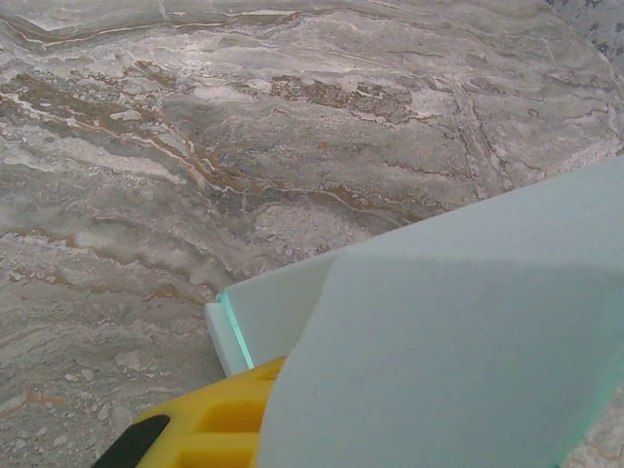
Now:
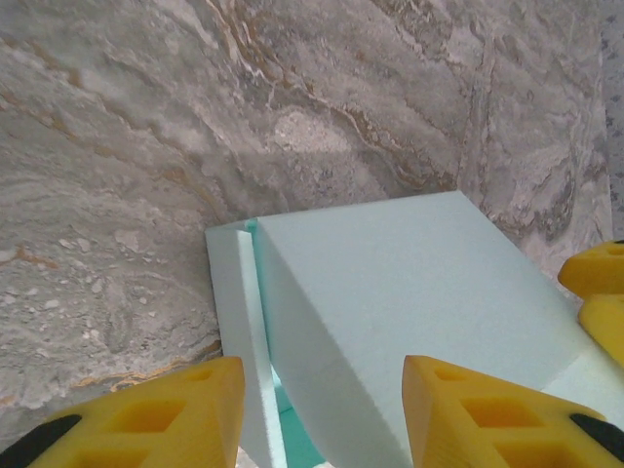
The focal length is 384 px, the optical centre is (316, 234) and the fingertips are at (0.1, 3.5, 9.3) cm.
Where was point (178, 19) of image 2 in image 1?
[149, 174]
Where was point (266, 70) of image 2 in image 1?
[234, 184]
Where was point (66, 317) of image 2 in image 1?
[75, 451]
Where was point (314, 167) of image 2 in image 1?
[306, 246]
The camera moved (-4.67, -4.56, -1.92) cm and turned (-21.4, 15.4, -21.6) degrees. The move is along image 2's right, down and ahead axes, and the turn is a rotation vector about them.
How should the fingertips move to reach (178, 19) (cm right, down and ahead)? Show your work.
Same point in image 1: (149, 174)
Lens distortion: small
With the camera's turn undone = (149, 174) rotated by (21.4, -15.4, 21.6) degrees = (39, -128)
Parallax in y = -128 − 19 = -147 px
Pixels from centre = -128 − 234 = -362 px
Depth = (focal length × move down − pixels from centre × move ahead) ÷ parallax = (384 × (-4.56) − (-362) × (-1.92)) ÷ (-147) = (-1751.04 − 695.04) ÷ (-147) = -2446.08 ÷ (-147) = 16.6 cm
Right of the camera = (x − centre x) × depth ÷ focal length = (178 − 316) × 16.6 ÷ 384 = -6.0 cm
Down from the camera = (y − centre y) × depth ÷ focal length = (19 − 234) × 16.6 ÷ 384 = -9.3 cm
Offset = (right, down, depth) − fingertips = (-6.0, -9.3, 16.6) − (0.1, 3.5, 9.3) = (-6.1, -12.8, 7.3) cm
Would the fingertips close on that exact spot? no
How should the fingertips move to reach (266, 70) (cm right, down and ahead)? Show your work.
Same point in image 1: (234, 184)
Lens distortion: small
With the camera's turn undone = (234, 184) rotated by (21.4, -15.4, 21.6) degrees = (159, -48)
Parallax in y = -48 − 70 = -118 px
Pixels from centre = -48 − 234 = -282 px
Depth = (focal length × move down − pixels from centre × move ahead) ÷ parallax = (384 × (-4.56) − (-282) × (-1.92)) ÷ (-118) = (-1751.04 − 541.44) ÷ (-118) = -2292.48 ÷ (-118) = 19.4 cm
Right of the camera = (x − centre x) × depth ÷ focal length = (266 − 316) × 19.4 ÷ 384 = -2.5 cm
Down from the camera = (y − centre y) × depth ÷ focal length = (70 − 234) × 19.4 ÷ 384 = -8.3 cm
Offset = (right, down, depth) − fingertips = (-2.5, -8.3, 19.4) − (0.1, 3.5, 9.3) = (-2.6, -11.8, 10.1) cm
Would the fingertips close on that exact spot? no
